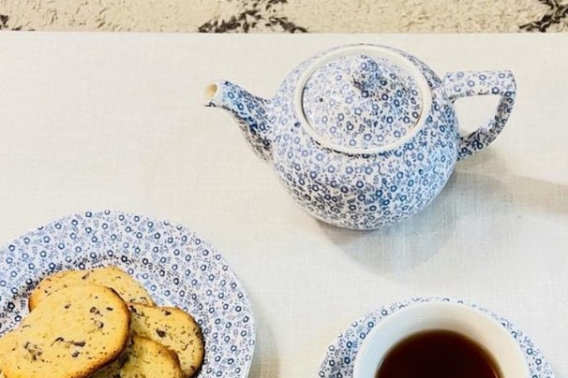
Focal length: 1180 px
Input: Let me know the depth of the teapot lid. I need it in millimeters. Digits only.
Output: 711
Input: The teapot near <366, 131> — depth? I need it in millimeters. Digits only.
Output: 714
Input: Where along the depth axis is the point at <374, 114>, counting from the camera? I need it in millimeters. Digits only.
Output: 713
